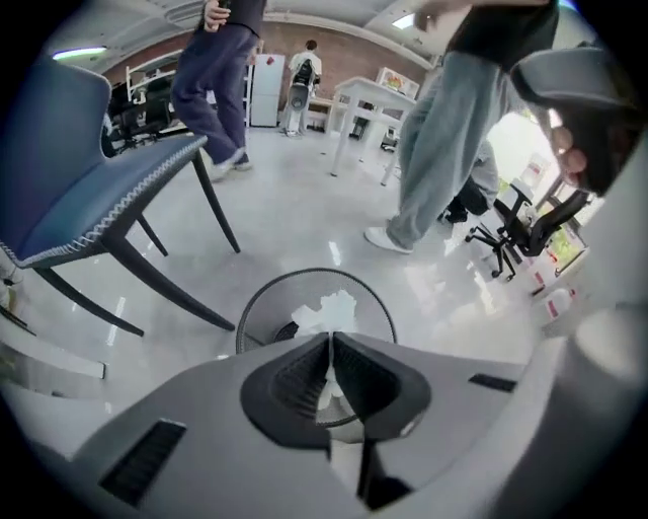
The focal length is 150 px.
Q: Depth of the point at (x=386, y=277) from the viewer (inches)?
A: Its depth is about 25.7in.
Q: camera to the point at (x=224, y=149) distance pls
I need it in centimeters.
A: It's about 73.8cm away.
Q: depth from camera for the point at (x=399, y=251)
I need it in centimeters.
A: It's about 78.1cm away.
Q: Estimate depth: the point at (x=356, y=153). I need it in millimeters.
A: Estimated at 2007mm.
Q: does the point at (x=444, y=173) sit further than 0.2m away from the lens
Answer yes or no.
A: Yes
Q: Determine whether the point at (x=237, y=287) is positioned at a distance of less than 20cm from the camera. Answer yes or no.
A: No
